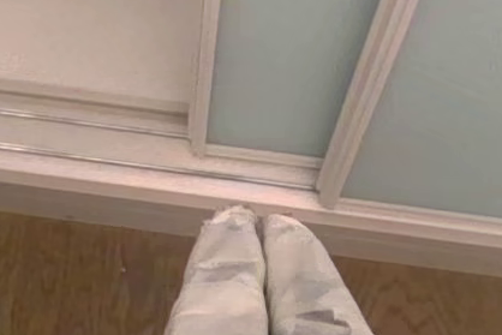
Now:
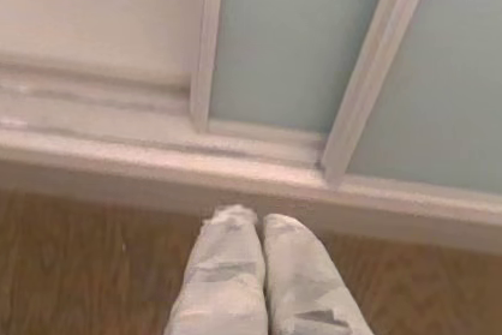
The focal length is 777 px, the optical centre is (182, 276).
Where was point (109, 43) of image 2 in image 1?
[109, 71]
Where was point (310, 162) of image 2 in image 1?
[305, 185]
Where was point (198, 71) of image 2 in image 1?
[196, 94]
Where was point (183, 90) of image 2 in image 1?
[180, 115]
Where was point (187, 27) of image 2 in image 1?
[185, 54]
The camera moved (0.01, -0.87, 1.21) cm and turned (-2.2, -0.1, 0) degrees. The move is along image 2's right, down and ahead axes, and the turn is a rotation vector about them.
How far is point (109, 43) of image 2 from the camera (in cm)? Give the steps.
Same point in image 1: (109, 71)
Lens distortion: small
With the camera's turn undone = (109, 71) rotated by (2.2, 0.1, 0) degrees = (110, 39)
Parallax in y = 39 - 43 = -4 px, too small to triangulate
Estimated depth ~ 74.4 cm
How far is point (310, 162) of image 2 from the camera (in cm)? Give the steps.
Same point in image 1: (305, 185)
Lens distortion: small
With the camera's turn undone = (305, 185) rotated by (2.2, 0.1, 0) degrees = (307, 155)
Parallax in y = 155 - 162 = -7 px, too small to triangulate
Estimated depth ~ 71.3 cm
